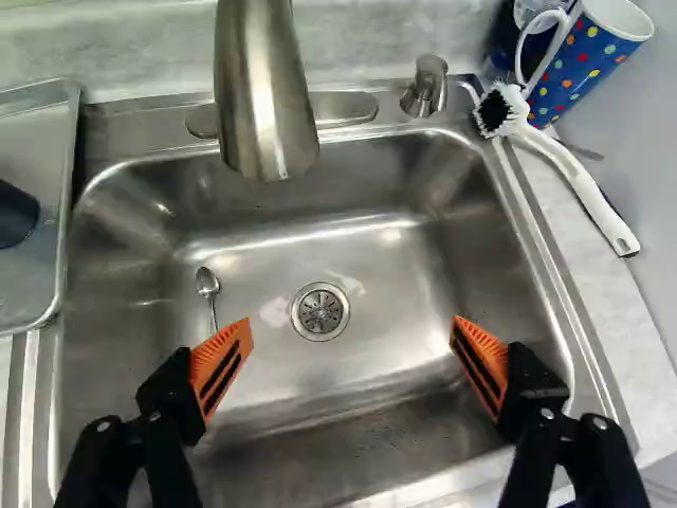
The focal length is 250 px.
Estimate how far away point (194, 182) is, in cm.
36.8
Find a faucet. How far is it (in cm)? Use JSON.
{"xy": [259, 107], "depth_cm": 12.0}
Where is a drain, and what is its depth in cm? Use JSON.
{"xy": [318, 311], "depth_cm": 48.8}
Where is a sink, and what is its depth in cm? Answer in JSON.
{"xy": [391, 271], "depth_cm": 52.0}
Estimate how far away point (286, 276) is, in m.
0.50
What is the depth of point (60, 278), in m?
0.24
